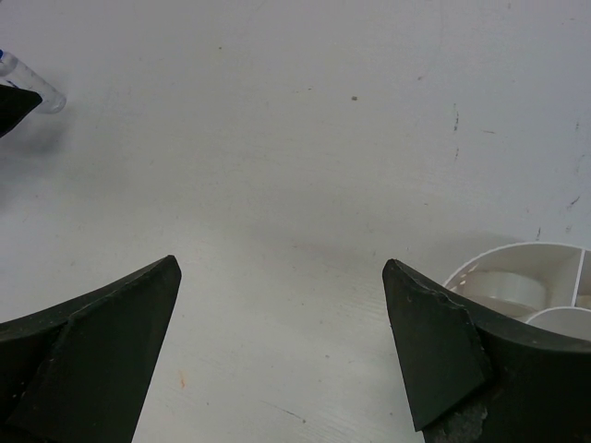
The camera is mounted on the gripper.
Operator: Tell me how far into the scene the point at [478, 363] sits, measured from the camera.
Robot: 75 millimetres
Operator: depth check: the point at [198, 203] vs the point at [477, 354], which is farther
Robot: the point at [198, 203]
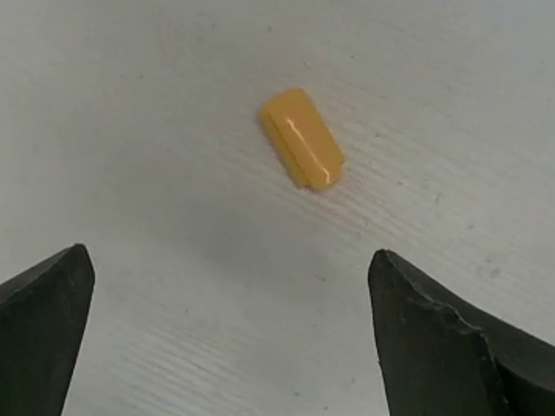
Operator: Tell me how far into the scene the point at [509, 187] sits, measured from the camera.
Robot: 271 millimetres
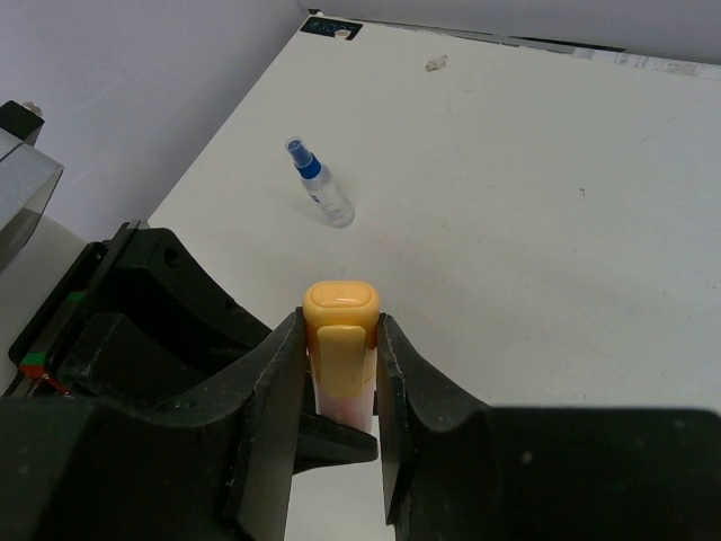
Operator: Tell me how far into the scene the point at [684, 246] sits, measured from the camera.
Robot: 381 millimetres
